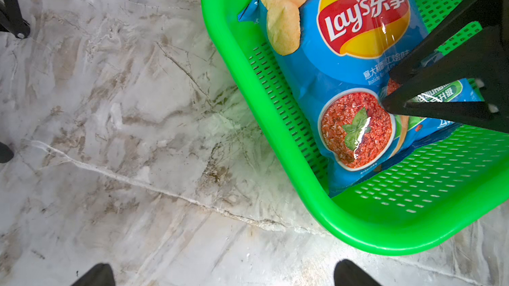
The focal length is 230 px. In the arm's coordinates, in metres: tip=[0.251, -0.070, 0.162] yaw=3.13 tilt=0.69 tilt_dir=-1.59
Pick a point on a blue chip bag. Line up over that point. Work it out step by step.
Blue chip bag: pixel (339, 18)
Where the gripper would land: (222, 225)
Error right in the picture ≈ 0.098 m
Error up in the picture ≈ 0.165 m
Picture right, in the arm's axes = (cos(yaw), sin(yaw)) = (cos(3.13), sin(3.13)) = (-1.000, 0.012)
Picture up, in the arm's axes = (-sin(yaw), cos(yaw)) = (-0.012, -1.000)
Move = error right × picture right + error up × picture up = 0.098 × (-1.000, 0.012) + 0.165 × (-0.012, -1.000) = (-0.100, -0.164) m
Target = tip + move = (0.251, -0.070) + (-0.100, -0.164) = (0.151, -0.234) m
Length of the move = √((-0.100)² + (-0.164)²) = 0.192 m
Lined up already (within 0.02 m)? 0.192 ≥ 0.02, so no
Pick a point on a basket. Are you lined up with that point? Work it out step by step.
Basket: pixel (395, 215)
Where the gripper would land: (222, 225)
Error right in the picture ≈ 0.132 m
Error up in the picture ≈ 0.016 m
Picture right, in the arm's axes = (cos(yaw), sin(yaw)) = (cos(3.13), sin(3.13)) = (-1.000, 0.012)
Picture up, in the arm's axes = (-sin(yaw), cos(yaw)) = (-0.012, -1.000)
Move = error right × picture right + error up × picture up = 0.132 × (-1.000, 0.012) + 0.016 × (-0.012, -1.000) = (-0.132, -0.014) m
Target = tip + move = (0.251, -0.070) + (-0.132, -0.014) = (0.119, -0.084) m
Length of the move = √((-0.132)² + (-0.014)²) = 0.133 m
Lined up (within 0.02 m)? 0.133 ≥ 0.02, so no
